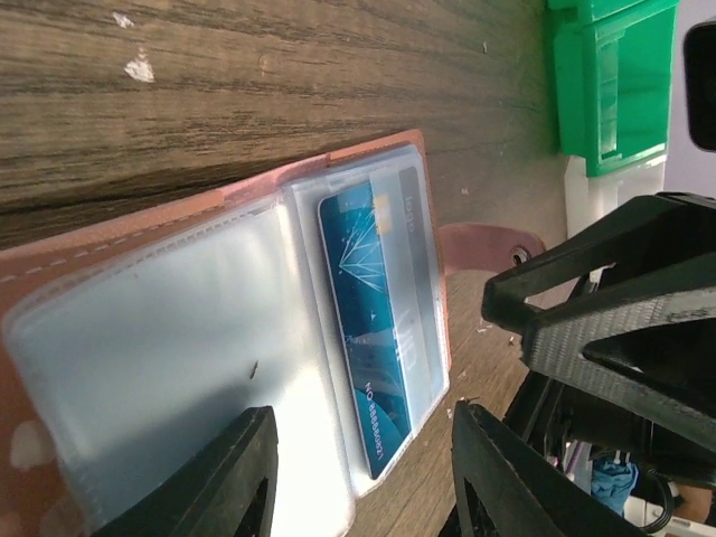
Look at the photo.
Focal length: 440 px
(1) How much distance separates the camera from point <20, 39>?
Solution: I'd say 6.3 cm.
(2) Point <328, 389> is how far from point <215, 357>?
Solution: 3.6 cm
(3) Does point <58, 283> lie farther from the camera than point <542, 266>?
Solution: no
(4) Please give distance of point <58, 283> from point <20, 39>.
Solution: Somewhere around 3.6 cm.
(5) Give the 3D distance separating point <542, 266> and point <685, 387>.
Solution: 5.6 cm or so.
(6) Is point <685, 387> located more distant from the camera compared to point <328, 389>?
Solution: yes
